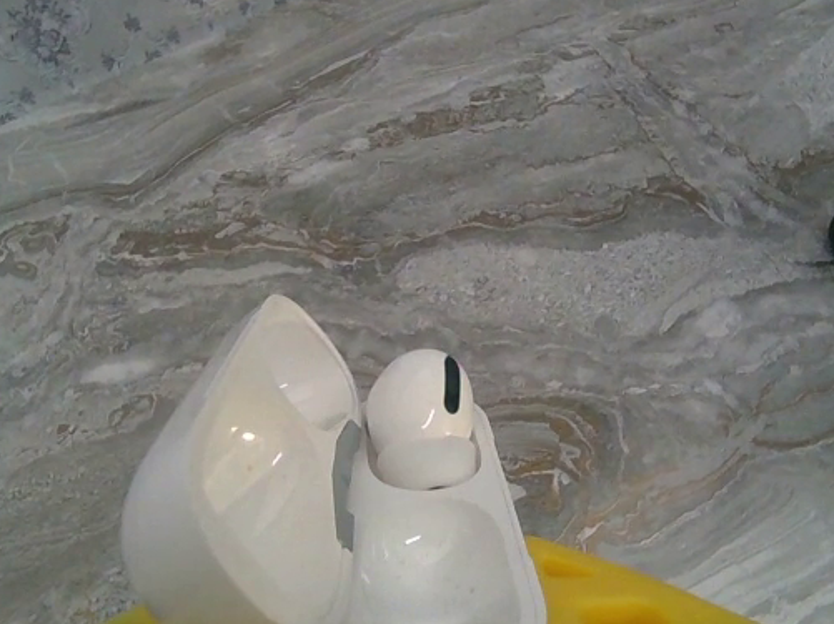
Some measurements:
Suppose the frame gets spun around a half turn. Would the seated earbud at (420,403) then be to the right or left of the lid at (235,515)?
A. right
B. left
B. left
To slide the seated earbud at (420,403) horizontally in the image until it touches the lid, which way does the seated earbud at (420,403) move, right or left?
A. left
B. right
A. left
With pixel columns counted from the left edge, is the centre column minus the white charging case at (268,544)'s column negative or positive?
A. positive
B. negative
A. positive
